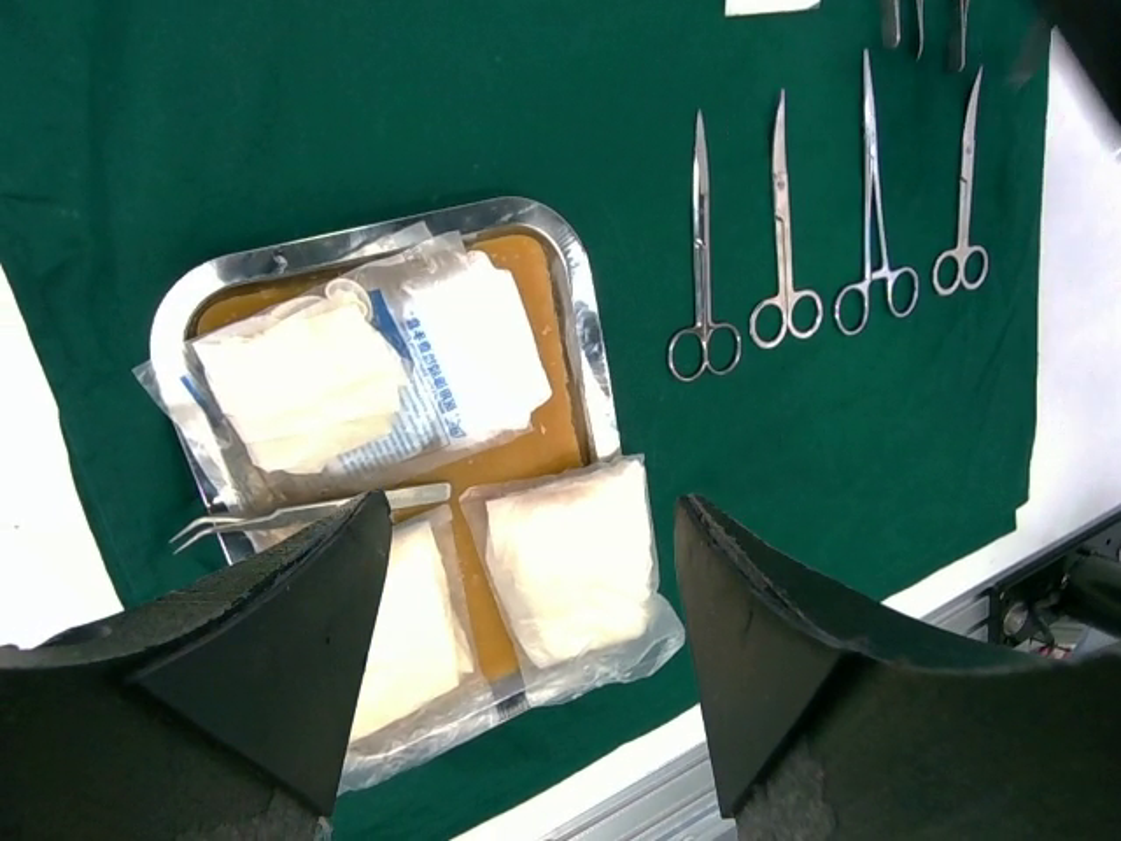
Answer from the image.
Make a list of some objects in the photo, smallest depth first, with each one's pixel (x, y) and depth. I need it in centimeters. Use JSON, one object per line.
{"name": "green cloth", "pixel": [144, 142], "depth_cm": 24.7}
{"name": "metal tray", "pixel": [176, 318], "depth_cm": 25.7}
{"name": "white paper piece", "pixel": [53, 575], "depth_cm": 27.2}
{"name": "metal tweezers", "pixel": [408, 498], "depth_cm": 31.9}
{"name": "metal surgical scissors", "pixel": [703, 326], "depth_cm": 37.5}
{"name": "metal surgical scissors", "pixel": [787, 296], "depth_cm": 39.6}
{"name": "metal surgical scissors", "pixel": [873, 191], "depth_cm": 40.6}
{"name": "metal surgical scissors", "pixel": [964, 251], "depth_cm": 45.2}

